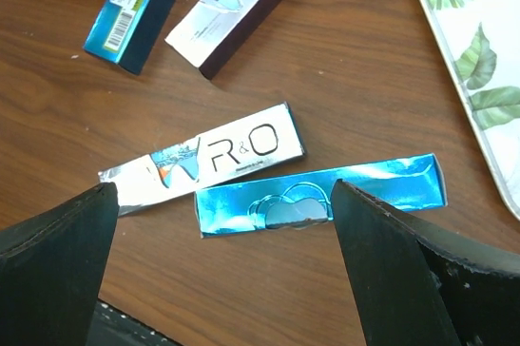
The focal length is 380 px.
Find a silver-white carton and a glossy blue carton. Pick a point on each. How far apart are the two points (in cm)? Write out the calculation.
Silver-white carton: at (210, 158), depth ≈ 32.3 cm
Glossy blue carton: at (319, 194), depth ≈ 28.7 cm
Gap in the image plane ≈ 8.9 cm
Depth gap = 32.3 - 28.7 = 3.6 cm
Straight-line distance = sqrt(gap in the image plane^2 + depth gap^2) = sqrt(8.9^2 + 3.6^2) = 9.6 cm
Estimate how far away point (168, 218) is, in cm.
36.8
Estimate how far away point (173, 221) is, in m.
0.367
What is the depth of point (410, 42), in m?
0.329
